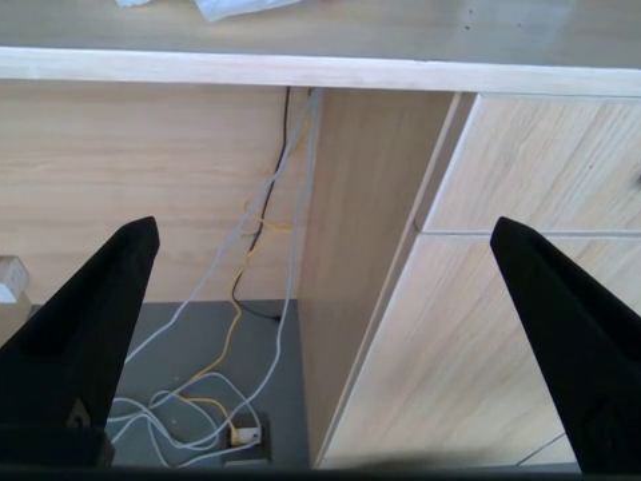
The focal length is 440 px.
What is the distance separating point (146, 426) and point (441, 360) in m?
0.758

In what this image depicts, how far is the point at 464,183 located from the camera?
35.4 centimetres

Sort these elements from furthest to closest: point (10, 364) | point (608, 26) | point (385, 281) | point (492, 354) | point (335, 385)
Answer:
1. point (335, 385)
2. point (492, 354)
3. point (385, 281)
4. point (608, 26)
5. point (10, 364)

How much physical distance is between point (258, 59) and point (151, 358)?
982mm

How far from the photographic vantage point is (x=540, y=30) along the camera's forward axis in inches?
11.92

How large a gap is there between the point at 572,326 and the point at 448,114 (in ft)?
0.795

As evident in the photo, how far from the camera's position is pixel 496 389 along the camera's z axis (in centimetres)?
62.2

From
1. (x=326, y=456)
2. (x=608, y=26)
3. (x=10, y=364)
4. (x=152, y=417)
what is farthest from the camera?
(x=152, y=417)

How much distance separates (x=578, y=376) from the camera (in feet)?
0.311

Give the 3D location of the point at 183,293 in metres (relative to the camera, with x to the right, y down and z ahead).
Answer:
(-0.365, 0.144, 1.149)

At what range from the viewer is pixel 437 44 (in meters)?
0.281

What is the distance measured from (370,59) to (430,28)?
0.056 meters

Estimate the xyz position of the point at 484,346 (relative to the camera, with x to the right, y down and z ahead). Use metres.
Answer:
(0.193, 0.127, 0.526)

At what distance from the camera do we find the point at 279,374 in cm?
107.2

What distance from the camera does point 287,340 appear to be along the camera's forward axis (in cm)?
112.6

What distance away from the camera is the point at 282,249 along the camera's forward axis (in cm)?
105.4

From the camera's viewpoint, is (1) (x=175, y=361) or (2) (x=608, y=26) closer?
(2) (x=608, y=26)

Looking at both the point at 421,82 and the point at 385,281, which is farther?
the point at 385,281

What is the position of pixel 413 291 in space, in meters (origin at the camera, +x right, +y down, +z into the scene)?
(0.090, 0.052, 0.431)

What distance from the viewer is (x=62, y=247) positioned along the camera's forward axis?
3.264 feet

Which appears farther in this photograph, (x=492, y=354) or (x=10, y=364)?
(x=492, y=354)

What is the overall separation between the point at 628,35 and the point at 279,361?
95.2 cm

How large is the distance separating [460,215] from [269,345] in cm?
82.6
